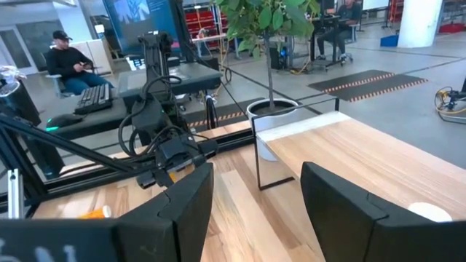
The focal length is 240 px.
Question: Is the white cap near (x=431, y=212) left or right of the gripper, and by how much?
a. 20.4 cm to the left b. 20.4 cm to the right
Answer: b.

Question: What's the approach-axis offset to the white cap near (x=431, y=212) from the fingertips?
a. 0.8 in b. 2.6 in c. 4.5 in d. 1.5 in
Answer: c.

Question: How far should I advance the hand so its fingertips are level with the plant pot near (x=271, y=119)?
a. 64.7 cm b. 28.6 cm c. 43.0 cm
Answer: c.

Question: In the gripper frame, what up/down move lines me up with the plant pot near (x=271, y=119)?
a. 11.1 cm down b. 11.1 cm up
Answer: a.

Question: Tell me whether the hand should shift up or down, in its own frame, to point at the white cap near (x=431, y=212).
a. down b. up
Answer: a.

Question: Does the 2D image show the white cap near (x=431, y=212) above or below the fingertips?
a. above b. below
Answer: b.

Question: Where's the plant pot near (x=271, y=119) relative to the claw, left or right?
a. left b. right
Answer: b.

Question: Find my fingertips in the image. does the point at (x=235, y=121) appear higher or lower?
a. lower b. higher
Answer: b.

